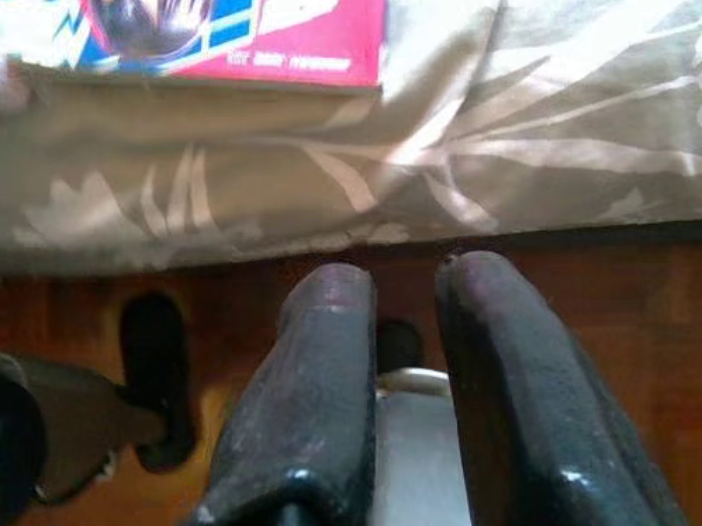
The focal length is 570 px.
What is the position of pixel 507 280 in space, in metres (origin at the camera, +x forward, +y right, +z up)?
(0.083, 0.023, -0.003)

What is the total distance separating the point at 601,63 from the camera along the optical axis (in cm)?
25.3

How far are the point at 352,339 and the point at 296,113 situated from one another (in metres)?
0.200

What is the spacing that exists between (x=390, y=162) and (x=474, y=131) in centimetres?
4.3

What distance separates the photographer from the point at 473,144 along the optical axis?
0.275m

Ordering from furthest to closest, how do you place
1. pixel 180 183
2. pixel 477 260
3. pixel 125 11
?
pixel 180 183 > pixel 125 11 > pixel 477 260

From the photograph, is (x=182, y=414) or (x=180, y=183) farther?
(x=182, y=414)

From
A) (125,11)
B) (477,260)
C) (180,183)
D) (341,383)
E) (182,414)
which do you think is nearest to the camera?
(341,383)

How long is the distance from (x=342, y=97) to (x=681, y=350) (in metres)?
0.632

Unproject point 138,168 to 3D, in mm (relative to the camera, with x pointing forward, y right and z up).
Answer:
(271, -101, 45)

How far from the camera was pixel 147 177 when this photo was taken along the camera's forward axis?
0.275 meters

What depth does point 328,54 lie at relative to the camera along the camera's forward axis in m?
0.231

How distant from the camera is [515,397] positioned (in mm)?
62

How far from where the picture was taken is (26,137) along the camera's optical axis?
257 mm

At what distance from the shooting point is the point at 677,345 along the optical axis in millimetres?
688

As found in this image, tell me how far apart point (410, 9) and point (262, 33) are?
63 mm

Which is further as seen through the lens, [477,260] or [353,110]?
[353,110]

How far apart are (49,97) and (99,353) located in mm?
530

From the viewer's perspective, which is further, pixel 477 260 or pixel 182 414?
pixel 182 414

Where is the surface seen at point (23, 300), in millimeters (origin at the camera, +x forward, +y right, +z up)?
(696, -399, -46)

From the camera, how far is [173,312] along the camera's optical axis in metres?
0.680

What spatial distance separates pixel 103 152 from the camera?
26.4cm

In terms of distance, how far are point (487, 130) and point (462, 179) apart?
0.032 m
